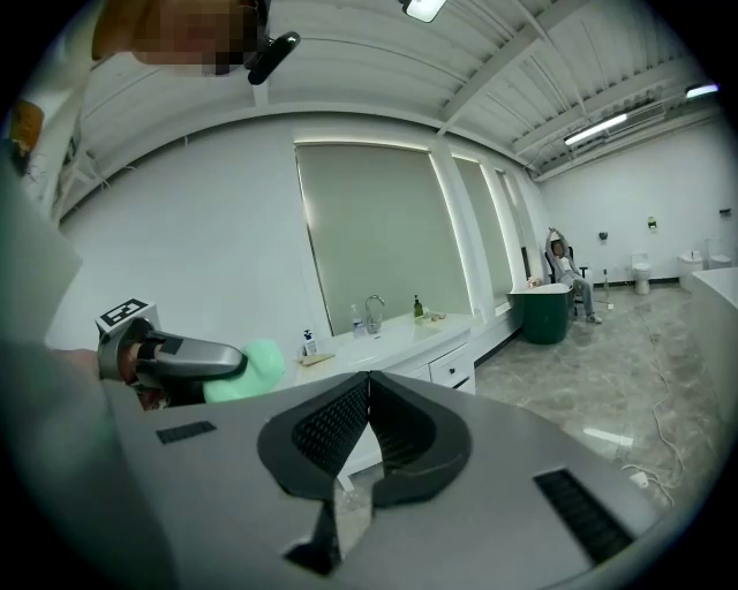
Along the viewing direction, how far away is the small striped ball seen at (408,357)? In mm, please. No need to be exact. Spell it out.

Not in view

What depth would a depth sensor at the camera report for the spot at (236,303)? In mm, please. No need to be exact. Spell it out.

One thousand six millimetres

